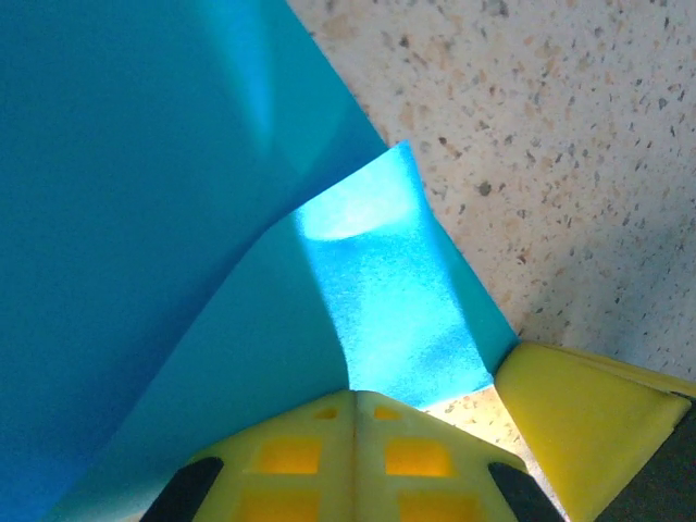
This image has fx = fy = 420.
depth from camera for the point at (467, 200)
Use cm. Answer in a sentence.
From the lens, the point at (467, 200) is about 9.5 cm away.

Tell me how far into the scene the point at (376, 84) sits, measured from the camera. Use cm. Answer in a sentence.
From the lens, the point at (376, 84) is about 7.7 cm away.

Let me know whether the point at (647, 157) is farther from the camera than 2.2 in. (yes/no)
Yes

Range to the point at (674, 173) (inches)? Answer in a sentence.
In this image, the depth of the point at (674, 173) is roughly 5.3 in.

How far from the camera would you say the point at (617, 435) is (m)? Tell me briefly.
The point at (617, 435) is at a depth of 0.088 m.

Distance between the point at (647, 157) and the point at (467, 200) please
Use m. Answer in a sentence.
The vector from the point at (647, 157) to the point at (467, 200) has a length of 0.072 m.

